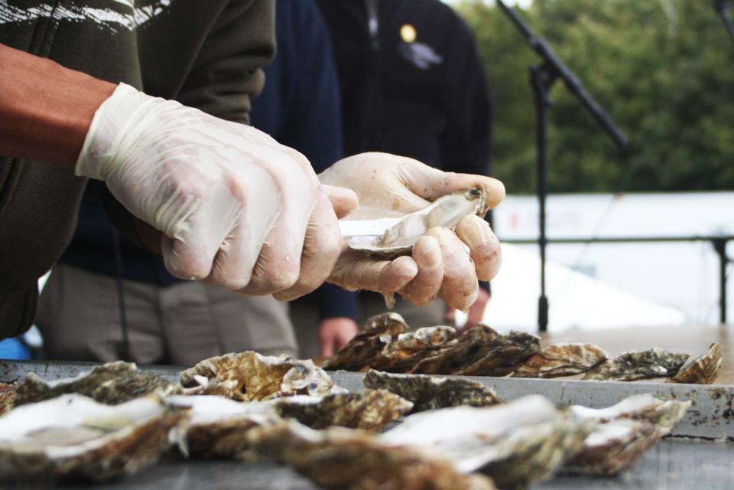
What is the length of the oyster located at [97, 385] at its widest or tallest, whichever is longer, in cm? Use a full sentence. The estimate for the length of the oyster located at [97, 385] is 9.1 cm.
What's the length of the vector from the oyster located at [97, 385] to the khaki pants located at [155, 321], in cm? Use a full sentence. The distance separating the oyster located at [97, 385] and the khaki pants located at [155, 321] is roughly 87.5 cm.
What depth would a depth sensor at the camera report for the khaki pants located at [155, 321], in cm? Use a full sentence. The range from the camera to the khaki pants located at [155, 321] is 162.3 cm.
